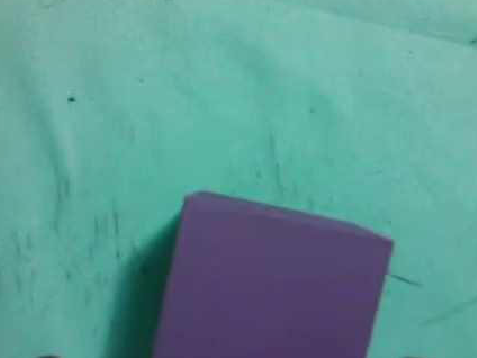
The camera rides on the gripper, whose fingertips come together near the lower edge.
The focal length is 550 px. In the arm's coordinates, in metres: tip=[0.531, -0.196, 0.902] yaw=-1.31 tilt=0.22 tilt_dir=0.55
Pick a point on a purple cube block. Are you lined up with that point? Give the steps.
Purple cube block: at (272, 295)
Going straight down, the gripper lands at: (230, 318)
Offset right in the image ≈ 0.011 m
Offset up in the image ≈ 0.005 m
Image right, in the arm's axes = (cos(yaw), sin(yaw)) = (cos(-1.31), sin(-1.31)) = (0.258, -0.966)
Image up, in the arm's axes = (-sin(yaw), cos(yaw)) = (0.966, 0.258)
Move = offset right * image right + offset up * image up = 0.011 * (0.258, -0.966) + 0.005 * (0.966, 0.258) = (0.008, -0.009) m
Target = tip + move = (0.531, -0.196) + (0.008, -0.009) = (0.539, -0.205) m
Distance to move = sqrt(0.008^2 + (-0.009)^2) = 0.012 m
Lined up (within 0.02 m)? 0.012 < 0.02, so yes
